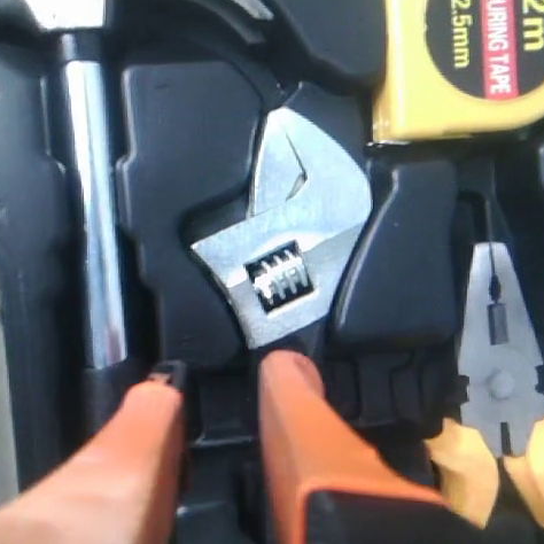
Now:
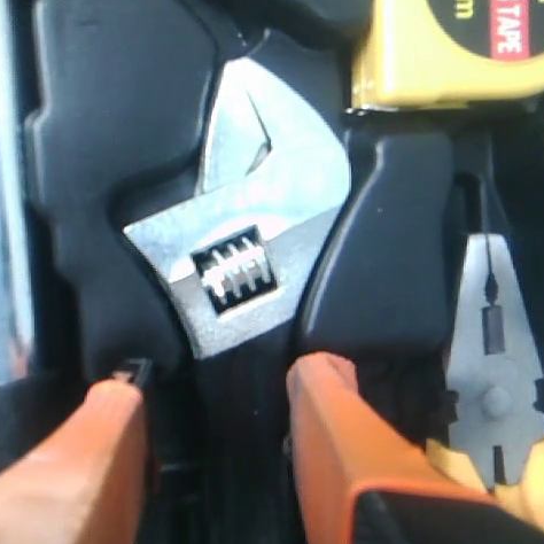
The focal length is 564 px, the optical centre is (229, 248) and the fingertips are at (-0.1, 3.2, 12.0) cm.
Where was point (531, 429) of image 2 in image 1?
[534, 409]
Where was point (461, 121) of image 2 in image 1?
[464, 149]
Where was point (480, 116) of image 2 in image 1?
[481, 144]
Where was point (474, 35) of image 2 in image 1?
[470, 80]
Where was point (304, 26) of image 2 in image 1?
[330, 79]
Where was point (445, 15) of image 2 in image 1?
[445, 65]
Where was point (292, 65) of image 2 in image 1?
[321, 110]
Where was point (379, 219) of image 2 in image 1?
[396, 232]
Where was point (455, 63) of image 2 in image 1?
[454, 104]
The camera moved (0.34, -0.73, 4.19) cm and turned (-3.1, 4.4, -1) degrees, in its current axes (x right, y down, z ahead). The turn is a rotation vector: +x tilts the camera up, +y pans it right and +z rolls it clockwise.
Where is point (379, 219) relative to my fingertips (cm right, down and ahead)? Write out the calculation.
Match in image 1: (396, 232)
Lens distortion: small
Without the rotation = (396, 232) rotated by (3.1, -4.4, 1) degrees = (351, 204)
Shift in x = 351 − 379 = -28 px
Pixels from centre = 351 − 229 = 122 px
Depth = (focal length × move right − pixels from centre × move ahead) ÷ shift = (564 × 0.34 − 122 × 4.19) ÷ (-28) = (191.76 − 511.18) ÷ (-28) = -319.42 ÷ (-28) = 11.4 cm
Right of the camera = (x − centre x) × depth ÷ focal length = (379 − 229) × 11.4 ÷ 564 = 3.0 cm
Down from the camera = (y − centre y) × depth ÷ focal length = (219 − 248) × 11.4 ÷ 564 = -0.6 cm
From the fingertips = (right, down, depth) − fingertips = (3.0, -0.6, 11.4) − (-0.1, 3.2, 12.0) = (3.1, -3.8, -0.6) cm
Would the fingertips close on that exact spot? no
